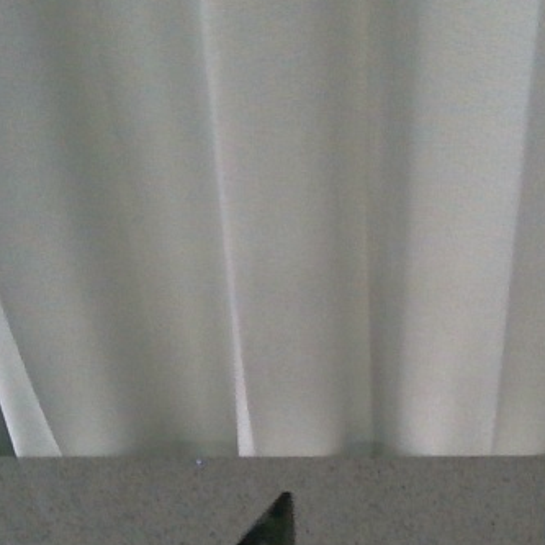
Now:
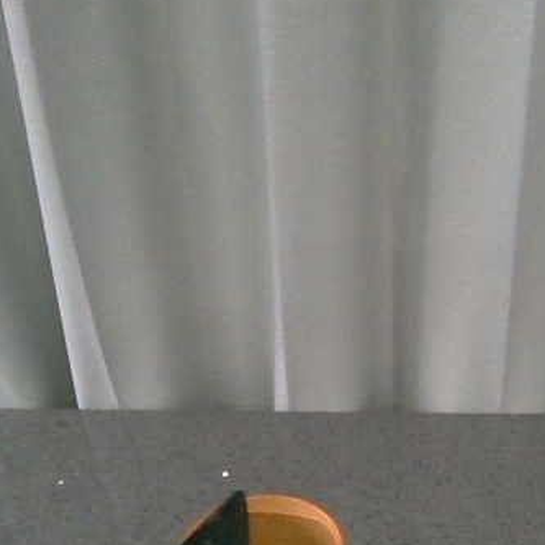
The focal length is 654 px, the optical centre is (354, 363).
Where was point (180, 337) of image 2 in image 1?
[128, 377]
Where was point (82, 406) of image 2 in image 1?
[20, 454]
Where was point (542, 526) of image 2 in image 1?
out of view
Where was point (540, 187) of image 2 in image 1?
[540, 212]
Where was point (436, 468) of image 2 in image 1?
[420, 530]
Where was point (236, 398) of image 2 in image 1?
[195, 438]
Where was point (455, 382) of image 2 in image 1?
[441, 423]
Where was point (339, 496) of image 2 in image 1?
out of view
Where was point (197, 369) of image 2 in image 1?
[149, 409]
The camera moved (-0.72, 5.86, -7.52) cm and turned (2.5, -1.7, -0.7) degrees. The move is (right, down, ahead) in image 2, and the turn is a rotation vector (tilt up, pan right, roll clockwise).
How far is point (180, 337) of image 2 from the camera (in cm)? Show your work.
In image 1: (128, 377)
Lens distortion: small
Without the rotation = (128, 377) rotated by (-2.5, 1.7, 0.7) degrees = (149, 403)
Disparity in y = 403 - 337 = 66 px
Pixels from centre = 403 - 363 = 40 px
Depth = (focal length × move down - pixels from centre × move ahead) / disparity = (654 × 5.86 - 40 × (-7.52)) / 66 = (3832.44 - (-300.8)) / 66 = 4133.24 / 66 = 62.6 cm
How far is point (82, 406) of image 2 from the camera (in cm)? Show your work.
In image 1: (20, 454)
Lens distortion: small
Without the rotation = (20, 454) rotated by (-2.5, 1.7, 0.7) degrees = (41, 478)
Disparity in y = 478 - 406 = 72 px
Pixels from centre = 478 - 363 = 115 px
Depth = (focal length × move down - pixels from centre × move ahead) / disparity = (654 × 5.86 - 115 × (-7.52)) / 72 = (3832.44 - (-864.8)) / 72 = 4697.24 / 72 = 65.2 cm
